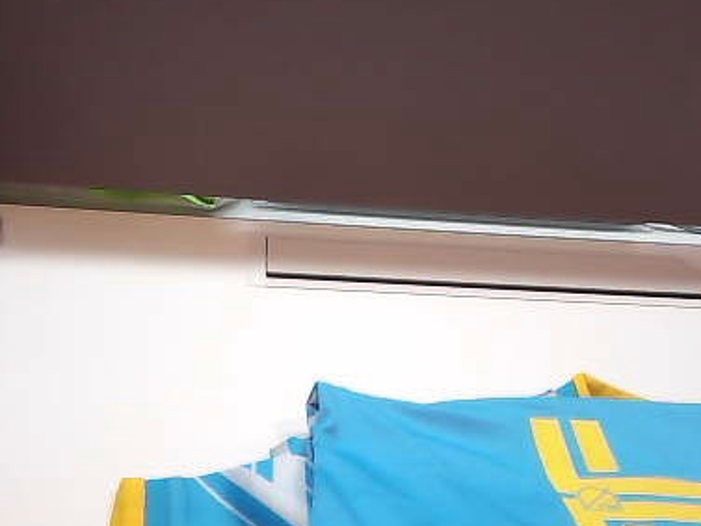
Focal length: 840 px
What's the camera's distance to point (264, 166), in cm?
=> 73.3 cm
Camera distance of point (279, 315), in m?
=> 0.580 m
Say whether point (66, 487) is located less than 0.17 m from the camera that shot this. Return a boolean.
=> false
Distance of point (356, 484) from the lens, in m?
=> 0.356 m
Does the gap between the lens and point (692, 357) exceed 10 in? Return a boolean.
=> true
